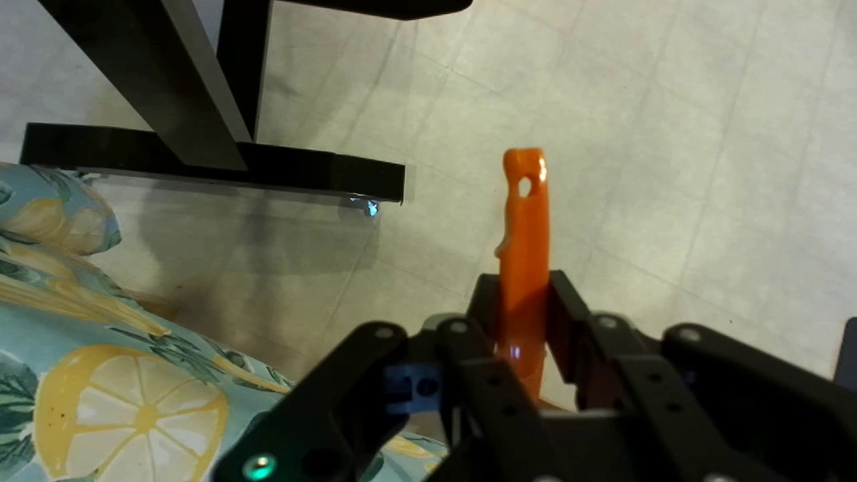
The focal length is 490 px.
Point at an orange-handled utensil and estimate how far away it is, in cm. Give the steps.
Pixel: (525, 227)
Endpoints: (499, 276), (550, 276)
Size in the image = 550 - 499 = 51 px
Physical size ≈ 1.7 cm
Depth = focal length × physical size / size in the image = 490 × 1.7 / 51 = 16.3 cm
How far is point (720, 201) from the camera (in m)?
1.190
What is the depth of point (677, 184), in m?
1.177
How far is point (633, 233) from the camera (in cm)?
112.9
